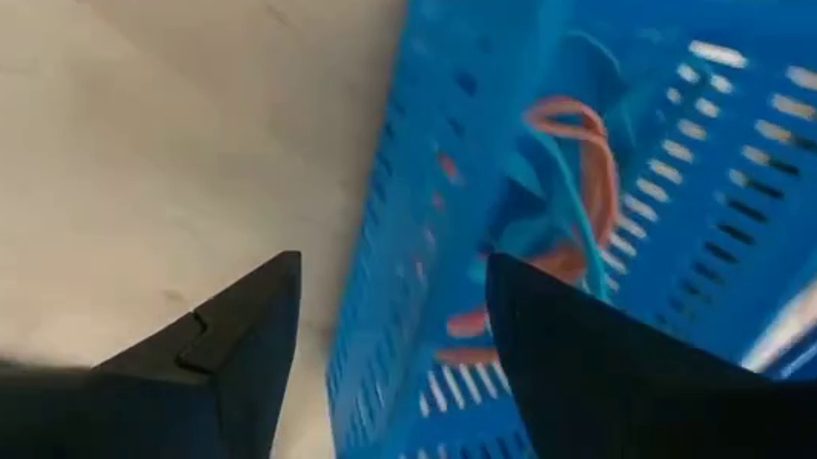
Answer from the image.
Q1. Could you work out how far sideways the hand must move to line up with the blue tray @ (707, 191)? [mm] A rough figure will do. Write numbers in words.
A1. Eighty-nine millimetres to the right.

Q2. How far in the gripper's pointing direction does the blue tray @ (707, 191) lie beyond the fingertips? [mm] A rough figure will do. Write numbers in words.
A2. Thirty-six millimetres.

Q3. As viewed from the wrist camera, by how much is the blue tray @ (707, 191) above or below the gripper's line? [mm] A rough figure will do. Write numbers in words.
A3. Five millimetres up.

